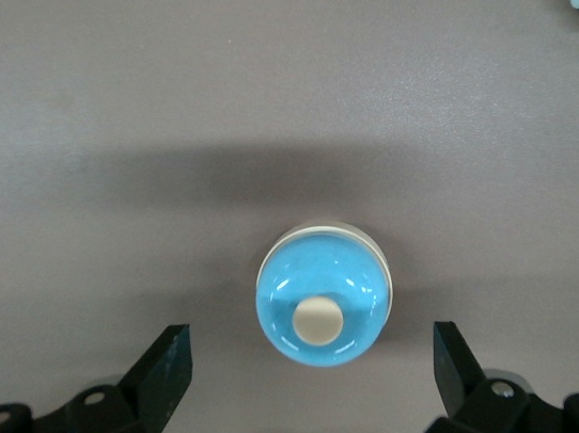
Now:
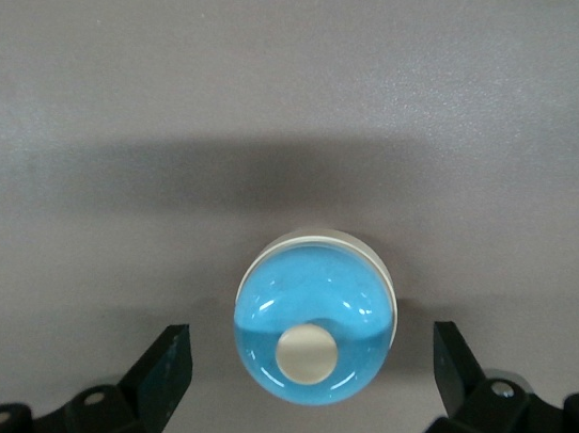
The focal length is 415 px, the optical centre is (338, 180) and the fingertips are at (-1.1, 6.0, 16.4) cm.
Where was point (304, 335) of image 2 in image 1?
[316, 304]
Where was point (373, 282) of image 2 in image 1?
[372, 264]
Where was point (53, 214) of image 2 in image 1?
[101, 208]
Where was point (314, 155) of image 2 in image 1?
[323, 158]
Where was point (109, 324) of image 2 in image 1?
[147, 302]
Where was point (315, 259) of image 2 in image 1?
[324, 245]
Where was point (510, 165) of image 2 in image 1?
[488, 168]
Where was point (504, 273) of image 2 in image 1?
[484, 259]
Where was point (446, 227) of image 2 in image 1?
[434, 220]
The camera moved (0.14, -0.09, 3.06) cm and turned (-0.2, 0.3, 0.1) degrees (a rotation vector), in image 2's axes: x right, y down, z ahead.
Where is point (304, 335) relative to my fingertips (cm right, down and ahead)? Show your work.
Match in image 1: (316, 304)
Lens distortion: small
With the camera's turn undone = (316, 304) rotated by (0.2, -0.3, -0.1) degrees = (314, 302)
Parallax in y = 302 - 335 = -33 px
Pixels from centre = 302 - 180 = 122 px
Depth = (focal length · move down - pixels from centre · move ahead) / parallax = (415 · (-0.09) - 122 · 3.06) / (-33) = (-37.35 - 373.32) / (-33) = -410.67 / (-33) = 12.4 cm
Right of the camera = (x - centre x) · depth / focal length = (304 - 338) · 12.4 / 415 = -1.0 cm
Down from the camera = (y - centre y) · depth / focal length = (335 - 180) · 12.4 / 415 = 4.6 cm
Offset = (right, down, depth) - fingertips = (-1.0, 4.6, 12.4) - (-1.1, 6.0, 16.4) = (0.1, -1.4, -4.0) cm
Would closing now pinch that exact spot? maybe
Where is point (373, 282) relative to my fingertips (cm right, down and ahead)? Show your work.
Match in image 1: (372, 264)
Lens distortion: small
With the camera's turn undone = (372, 264) rotated by (0.2, -0.3, -0.1) degrees = (370, 262)
Parallax in y = 262 - 282 = -20 px
Pixels from centre = 262 - 180 = 82 px
Depth = (focal length · move down - pixels from centre · move ahead) / parallax = (415 · (-0.09) - 82 · 3.06) / (-20) = (-37.35 - 250.92) / (-20) = -288.27 / (-20) = 14.4 cm
Right of the camera = (x - centre x) · depth / focal length = (373 - 338) · 14.4 / 415 = 1.2 cm
Down from the camera = (y - centre y) · depth / focal length = (282 - 180) · 14.4 / 415 = 3.5 cm
Offset = (right, down, depth) - fingertips = (1.2, 3.5, 14.4) - (-1.1, 6.0, 16.4) = (2.3, -2.5, -2.0) cm
Would closing now pinch that exact spot? no
